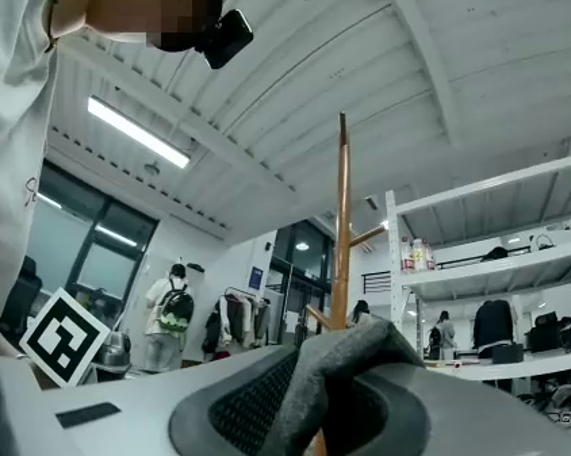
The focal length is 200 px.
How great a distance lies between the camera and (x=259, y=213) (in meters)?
3.299

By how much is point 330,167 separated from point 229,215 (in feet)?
6.786

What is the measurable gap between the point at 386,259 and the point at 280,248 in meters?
4.268

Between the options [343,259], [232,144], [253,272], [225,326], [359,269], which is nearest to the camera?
[343,259]

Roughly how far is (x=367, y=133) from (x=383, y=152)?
0.933ft

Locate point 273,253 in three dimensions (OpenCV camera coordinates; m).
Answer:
(-0.294, 0.649, 5.131)

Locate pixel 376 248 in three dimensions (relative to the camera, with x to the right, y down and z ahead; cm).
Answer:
(359.7, 77.6, 753.4)

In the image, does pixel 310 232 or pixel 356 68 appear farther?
pixel 310 232

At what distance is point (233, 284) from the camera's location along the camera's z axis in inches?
150.80

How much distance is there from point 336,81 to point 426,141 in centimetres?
103.7

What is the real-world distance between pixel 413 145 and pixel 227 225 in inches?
130.31

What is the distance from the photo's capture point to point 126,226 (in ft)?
10.159

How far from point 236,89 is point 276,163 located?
0.921m

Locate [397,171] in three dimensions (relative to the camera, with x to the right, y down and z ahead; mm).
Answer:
(1088, -577, 1816)

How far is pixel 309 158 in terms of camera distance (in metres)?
2.229

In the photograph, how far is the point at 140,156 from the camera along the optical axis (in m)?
2.589

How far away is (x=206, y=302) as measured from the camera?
11.051ft

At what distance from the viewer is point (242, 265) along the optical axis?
4.096 m

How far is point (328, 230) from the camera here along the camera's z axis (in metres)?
6.720

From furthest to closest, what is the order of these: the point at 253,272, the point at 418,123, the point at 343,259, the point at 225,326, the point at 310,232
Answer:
the point at 310,232, the point at 253,272, the point at 225,326, the point at 418,123, the point at 343,259

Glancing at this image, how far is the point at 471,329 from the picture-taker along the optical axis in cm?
364.6

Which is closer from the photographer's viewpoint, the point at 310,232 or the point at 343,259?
the point at 343,259
